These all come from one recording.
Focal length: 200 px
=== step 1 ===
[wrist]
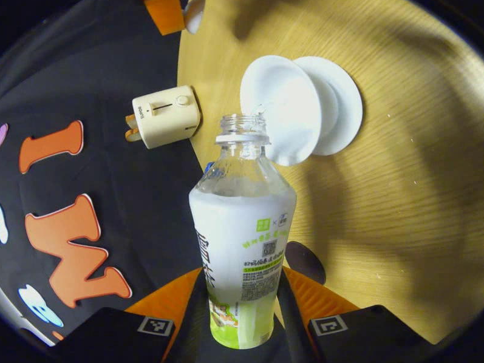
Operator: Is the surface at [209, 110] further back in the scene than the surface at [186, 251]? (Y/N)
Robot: N
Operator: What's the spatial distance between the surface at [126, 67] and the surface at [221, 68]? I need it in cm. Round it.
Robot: 44
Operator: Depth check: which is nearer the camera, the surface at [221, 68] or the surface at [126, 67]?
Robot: surface at [221, 68]
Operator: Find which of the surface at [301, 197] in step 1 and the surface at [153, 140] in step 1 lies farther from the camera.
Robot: surface at [153, 140] in step 1
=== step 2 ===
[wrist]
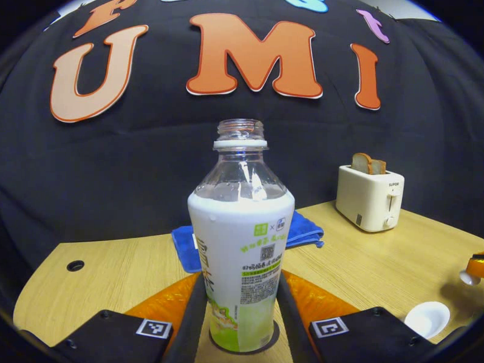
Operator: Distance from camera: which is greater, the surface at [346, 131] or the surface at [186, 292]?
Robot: surface at [346, 131]
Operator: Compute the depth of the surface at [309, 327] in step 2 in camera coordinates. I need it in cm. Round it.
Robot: 6
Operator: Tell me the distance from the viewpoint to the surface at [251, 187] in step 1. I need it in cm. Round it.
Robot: 9
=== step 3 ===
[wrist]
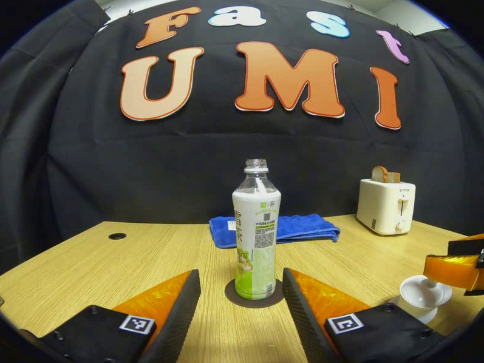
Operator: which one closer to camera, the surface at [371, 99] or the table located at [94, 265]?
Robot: table located at [94, 265]
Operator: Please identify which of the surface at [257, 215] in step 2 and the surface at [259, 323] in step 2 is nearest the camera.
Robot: surface at [257, 215] in step 2
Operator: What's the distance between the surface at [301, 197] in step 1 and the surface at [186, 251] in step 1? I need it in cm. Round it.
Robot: 42
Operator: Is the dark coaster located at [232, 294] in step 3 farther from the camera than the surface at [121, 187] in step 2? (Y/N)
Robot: N
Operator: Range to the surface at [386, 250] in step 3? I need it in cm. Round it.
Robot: 33
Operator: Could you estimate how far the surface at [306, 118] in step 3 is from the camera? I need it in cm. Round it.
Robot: 55
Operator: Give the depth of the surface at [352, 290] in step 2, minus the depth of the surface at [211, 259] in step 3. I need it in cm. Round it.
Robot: -13
